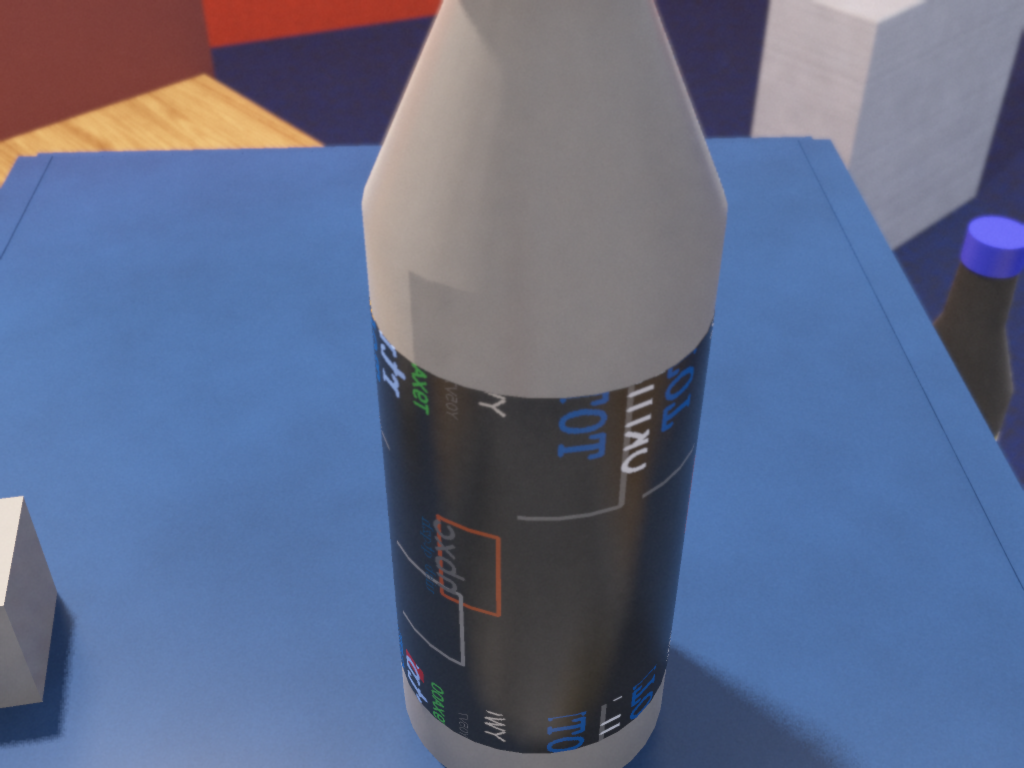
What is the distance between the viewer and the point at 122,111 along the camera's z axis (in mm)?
1203

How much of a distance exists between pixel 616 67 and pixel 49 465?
21.9 centimetres

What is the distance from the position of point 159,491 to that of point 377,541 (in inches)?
2.38

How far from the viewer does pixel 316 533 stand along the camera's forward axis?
298 mm

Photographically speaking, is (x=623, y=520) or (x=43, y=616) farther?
(x=43, y=616)

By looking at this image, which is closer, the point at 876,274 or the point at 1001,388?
the point at 876,274

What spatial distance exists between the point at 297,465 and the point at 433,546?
0.395 ft

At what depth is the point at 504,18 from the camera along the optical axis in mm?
156

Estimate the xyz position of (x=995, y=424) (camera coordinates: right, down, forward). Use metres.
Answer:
(0.259, 0.022, 0.640)

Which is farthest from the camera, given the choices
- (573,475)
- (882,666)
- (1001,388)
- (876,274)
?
(1001,388)

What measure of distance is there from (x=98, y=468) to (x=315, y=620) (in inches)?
3.22

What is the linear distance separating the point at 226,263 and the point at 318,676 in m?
0.17

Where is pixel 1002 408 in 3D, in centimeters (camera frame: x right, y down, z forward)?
(26.0, 1.3, 63.4)

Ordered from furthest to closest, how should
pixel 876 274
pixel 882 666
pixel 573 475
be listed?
pixel 876 274, pixel 882 666, pixel 573 475

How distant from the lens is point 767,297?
1.243 ft

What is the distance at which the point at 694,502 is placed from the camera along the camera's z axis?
307mm

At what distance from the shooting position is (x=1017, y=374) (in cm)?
208.2

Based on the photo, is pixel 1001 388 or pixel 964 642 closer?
pixel 964 642

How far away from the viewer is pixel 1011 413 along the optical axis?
200.1 centimetres

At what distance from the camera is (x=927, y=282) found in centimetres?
230.2

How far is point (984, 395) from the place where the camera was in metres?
0.63

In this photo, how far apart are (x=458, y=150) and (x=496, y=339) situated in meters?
0.03

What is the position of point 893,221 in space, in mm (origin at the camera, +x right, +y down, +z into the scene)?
(741, -316, 2324)
